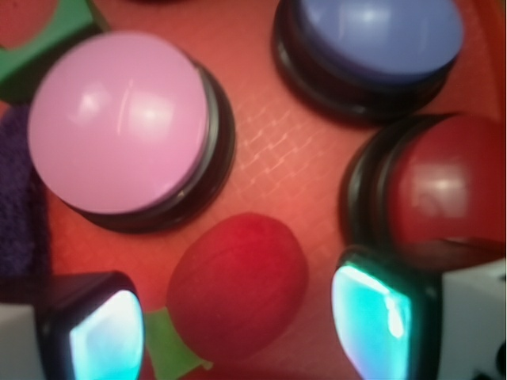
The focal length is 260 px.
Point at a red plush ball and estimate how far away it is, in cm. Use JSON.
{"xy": [236, 286], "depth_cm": 7.8}
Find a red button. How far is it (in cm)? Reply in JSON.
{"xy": [447, 187], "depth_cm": 8.7}
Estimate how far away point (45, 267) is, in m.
0.114
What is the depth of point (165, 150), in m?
0.091
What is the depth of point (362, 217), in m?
0.103
